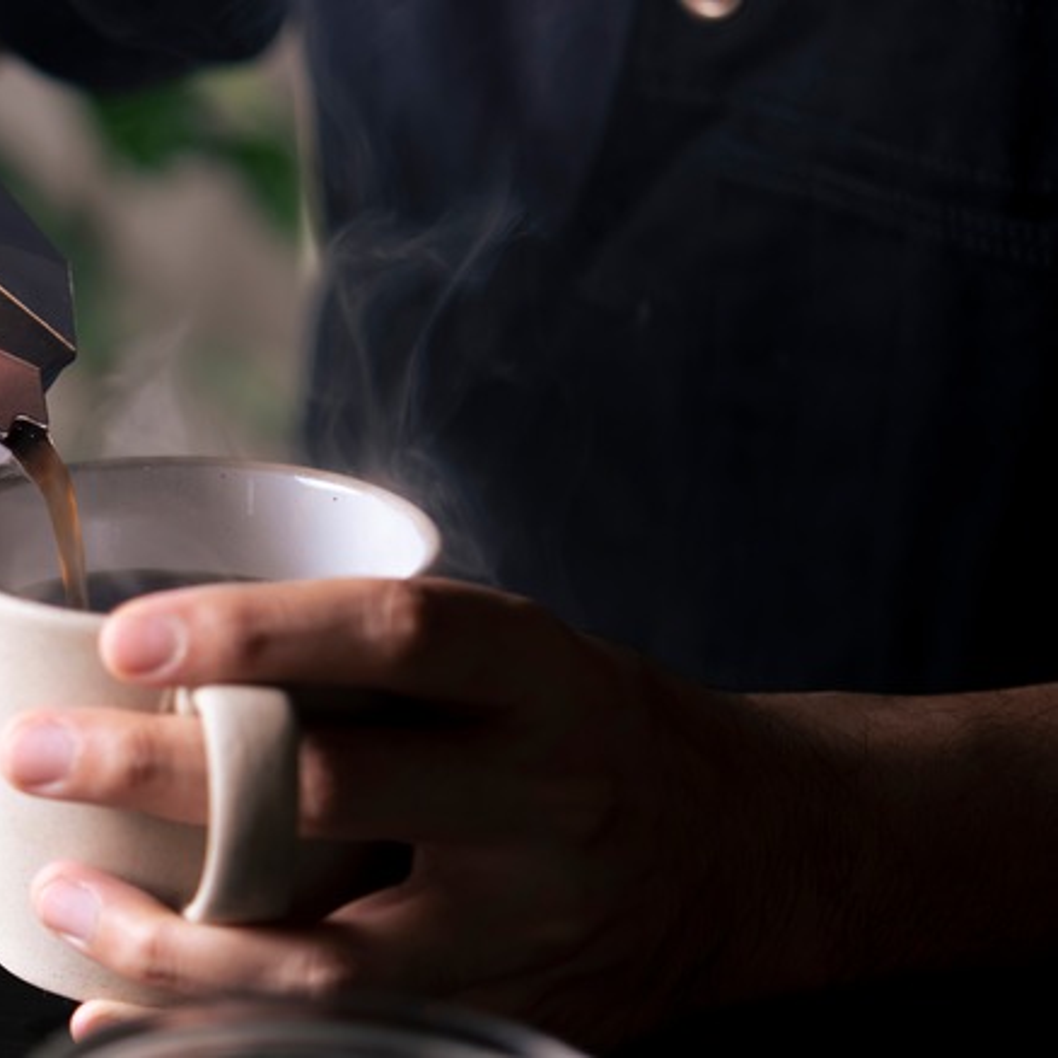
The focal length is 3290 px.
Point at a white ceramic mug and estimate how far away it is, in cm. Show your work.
Pixel: (71, 672)
Edge pixels: (32, 981), (221, 460)
Size in the image = √((221 - 32)² + (981 - 460)²) = 554 px
Actual size ≈ 11.0 cm
Distance from the camera = focal length · actual size / size in the image = 3290 · 11.0 / 554 = 65.3 cm
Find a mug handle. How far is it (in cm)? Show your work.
Pixel: (247, 803)
Edge pixels: (247, 687), (247, 921)
Size in the image = 921 - 687 = 234 px
Actual size ≈ 4.2 cm
Distance from the camera = focal length · actual size / size in the image = 3290 · 4.2 / 234 = 59.1 cm
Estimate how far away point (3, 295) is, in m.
0.678
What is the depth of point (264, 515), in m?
0.701
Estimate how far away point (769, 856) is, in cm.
71.4
